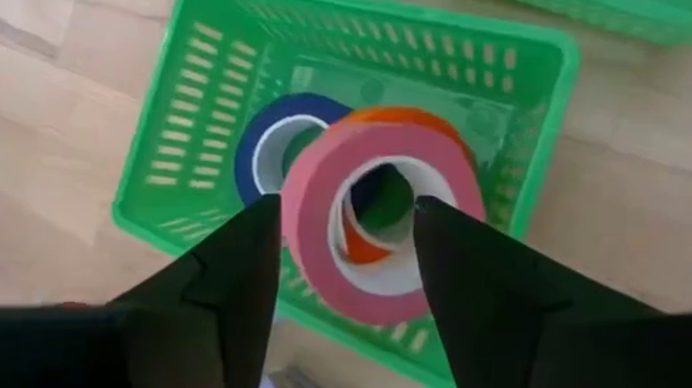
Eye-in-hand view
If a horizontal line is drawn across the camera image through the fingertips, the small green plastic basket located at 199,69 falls above it.
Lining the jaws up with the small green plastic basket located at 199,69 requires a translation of 6 cm left and 1 cm up.
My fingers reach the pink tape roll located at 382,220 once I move 2 cm right, 5 cm down and 8 cm forward.
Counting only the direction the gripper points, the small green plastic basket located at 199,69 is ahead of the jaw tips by 11 cm.
